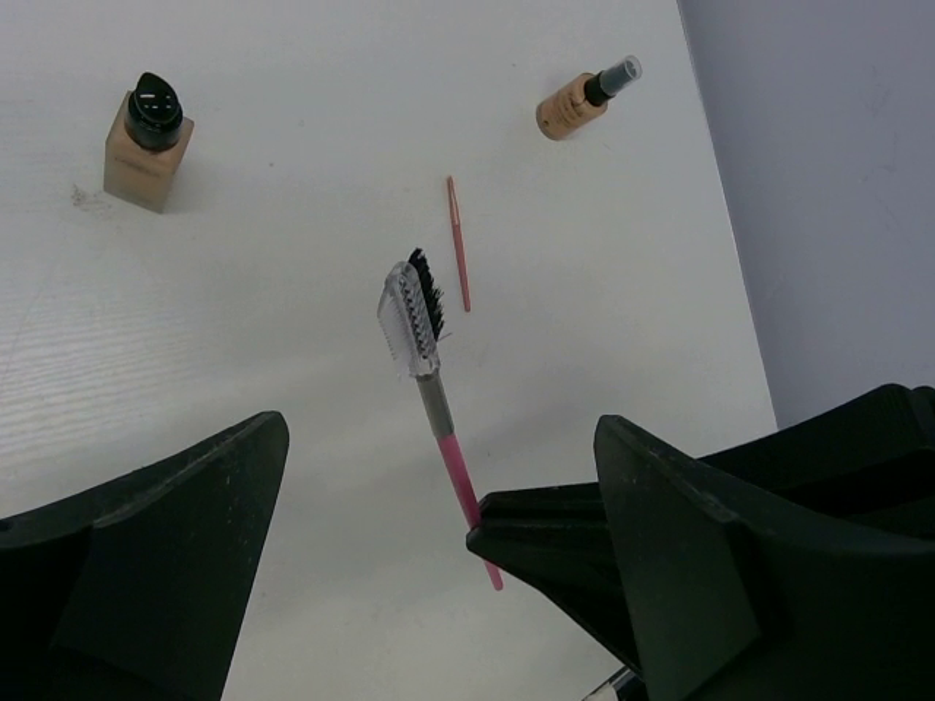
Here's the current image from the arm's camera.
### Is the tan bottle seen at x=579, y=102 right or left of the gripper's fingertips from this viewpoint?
right

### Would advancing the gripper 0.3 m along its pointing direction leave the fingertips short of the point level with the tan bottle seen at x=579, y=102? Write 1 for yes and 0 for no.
1

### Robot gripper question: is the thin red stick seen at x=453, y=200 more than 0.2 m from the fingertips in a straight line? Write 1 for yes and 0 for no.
1

